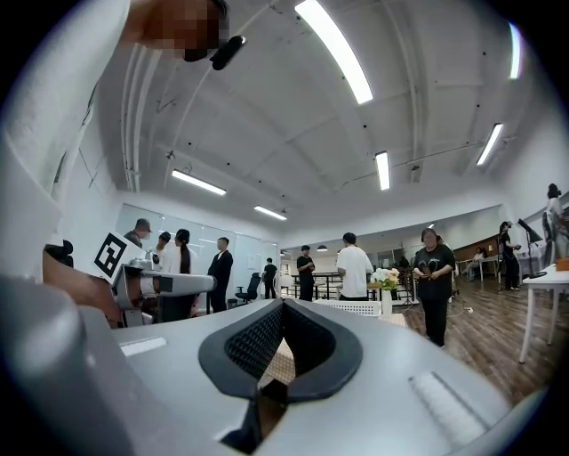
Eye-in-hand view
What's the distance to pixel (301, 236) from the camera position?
Roughly 16.7 feet.
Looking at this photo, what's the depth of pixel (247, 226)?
Roughly 14.8 feet.
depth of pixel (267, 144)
Roughly 8.5 feet.
